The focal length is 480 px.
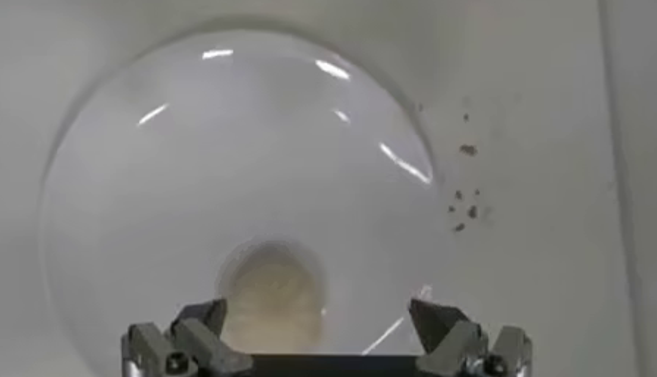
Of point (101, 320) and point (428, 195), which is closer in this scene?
point (101, 320)

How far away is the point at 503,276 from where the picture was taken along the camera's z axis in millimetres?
437

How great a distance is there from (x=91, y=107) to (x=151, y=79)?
0.050 metres

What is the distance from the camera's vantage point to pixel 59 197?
1.153ft

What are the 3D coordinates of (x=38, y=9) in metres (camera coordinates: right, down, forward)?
(-0.235, -0.145, 0.373)

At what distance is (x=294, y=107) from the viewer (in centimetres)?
40.4

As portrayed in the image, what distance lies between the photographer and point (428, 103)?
43.7 centimetres

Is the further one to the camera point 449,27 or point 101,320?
point 449,27

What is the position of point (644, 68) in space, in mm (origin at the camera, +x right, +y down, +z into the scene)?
(283, -108, 449)

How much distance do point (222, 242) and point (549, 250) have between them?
0.294 metres

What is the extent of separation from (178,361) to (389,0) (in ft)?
1.250

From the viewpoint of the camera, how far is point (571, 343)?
0.445 meters

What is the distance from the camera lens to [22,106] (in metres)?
0.364

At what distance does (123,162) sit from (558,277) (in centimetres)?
39.2

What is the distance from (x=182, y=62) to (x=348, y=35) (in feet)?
0.479

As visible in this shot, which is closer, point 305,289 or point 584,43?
point 305,289

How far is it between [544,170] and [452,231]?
107 millimetres

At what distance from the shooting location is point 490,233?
0.438m

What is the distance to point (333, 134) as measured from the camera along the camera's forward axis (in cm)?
41.0

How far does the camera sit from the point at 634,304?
0.461 metres

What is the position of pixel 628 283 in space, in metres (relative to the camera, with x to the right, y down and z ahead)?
(0.279, 0.089, 0.462)
